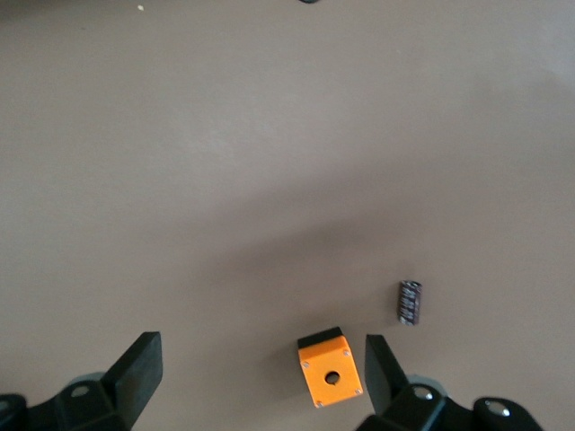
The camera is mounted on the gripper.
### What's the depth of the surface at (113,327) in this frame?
~523 millimetres

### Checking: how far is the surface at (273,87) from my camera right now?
~483 millimetres

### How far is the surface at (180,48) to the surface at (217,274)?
~321 millimetres

